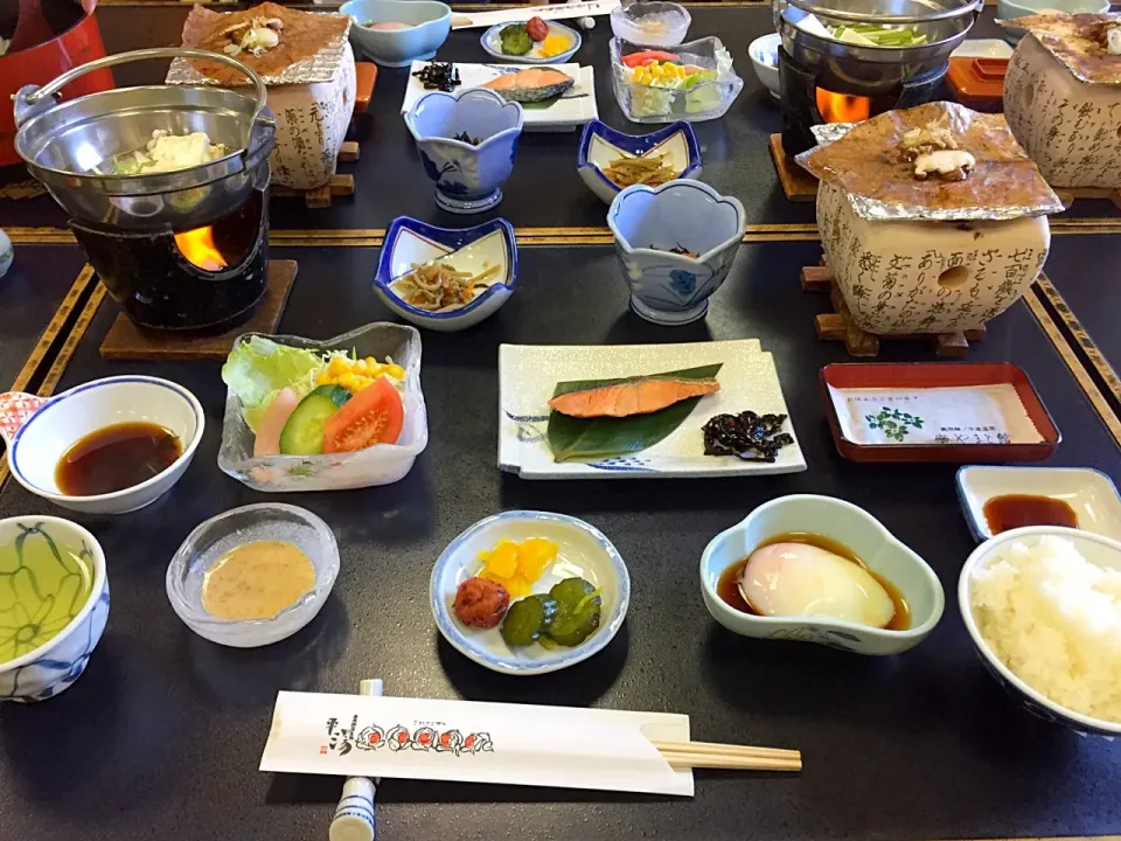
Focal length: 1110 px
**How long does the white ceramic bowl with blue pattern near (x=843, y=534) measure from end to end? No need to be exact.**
I'd say 5 inches.

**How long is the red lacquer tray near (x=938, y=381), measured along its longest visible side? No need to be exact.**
6 inches end to end.

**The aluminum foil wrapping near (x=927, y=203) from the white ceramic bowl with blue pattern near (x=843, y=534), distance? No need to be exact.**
Looks like 8 inches.

